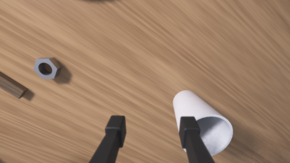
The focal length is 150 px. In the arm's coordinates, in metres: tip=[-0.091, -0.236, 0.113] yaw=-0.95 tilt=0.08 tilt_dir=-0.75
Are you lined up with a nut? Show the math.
Nut: pixel (43, 70)
Going straight down, the gripper lands at: (145, 67)
Error right in the image ≈ -0.170 m
Error up in the image ≈ -0.004 m
Image right, in the arm's axes = (cos(yaw), sin(yaw)) = (cos(-0.95), sin(-0.95)) = (0.582, -0.813)
Image up, in the arm's axes = (-sin(yaw), cos(yaw)) = (0.813, 0.582)
Move = error right × image right + error up × image up = -0.170 × (0.582, -0.813) + (-0.004) × (0.813, 0.582) = (-0.102, 0.136) m
New position = tip + move = (-0.091, -0.236) + (-0.102, 0.136) = (-0.193, -0.100) m
Length of the move = √((-0.102)² + 0.136²) = 0.170 m
Lined up (within 0.02 m)? 0.170 ≥ 0.02, so no
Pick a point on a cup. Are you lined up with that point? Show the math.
Cup: pixel (209, 126)
Going straight down, the gripper lands at: (145, 67)
Error right in the image ≈ 0.102 m
Error up in the image ≈ -0.084 m
Image right, in the arm's axes = (cos(yaw), sin(yaw)) = (cos(-0.95), sin(-0.95)) = (0.582, -0.813)
Image up, in the arm's axes = (-sin(yaw), cos(yaw)) = (0.813, 0.582)
Move = error right × image right + error up × image up = 0.102 × (0.582, -0.813) + (-0.084) × (0.813, 0.582) = (-0.009, -0.132) m
New position = tip + move = (-0.091, -0.236) + (-0.009, -0.132) = (-0.100, -0.368) m
Length of the move = √((-0.009)² + (-0.132)²) = 0.132 m
Lined up (within 0.02 m)? 0.132 ≥ 0.02, so no
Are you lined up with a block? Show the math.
Block: pixel (12, 86)
Going straight down, the gripper lands at: (145, 67)
Error right in the image ≈ -0.225 m
Error up in the image ≈ -0.029 m
Image right, in the arm's axes = (cos(yaw), sin(yaw)) = (cos(-0.95), sin(-0.95)) = (0.582, -0.813)
Image up, in the arm's axes = (-sin(yaw), cos(yaw)) = (0.813, 0.582)
Move = error right × image right + error up × image up = -0.225 × (0.582, -0.813) + (-0.029) × (0.813, 0.582) = (-0.155, 0.166) m
New position = tip + move = (-0.091, -0.236) + (-0.155, 0.166) = (-0.246, -0.070) m
Length of the move = √((-0.155)² + 0.166²) = 0.227 m
Lined up (within 0.02 m)? 0.227 ≥ 0.02, so no
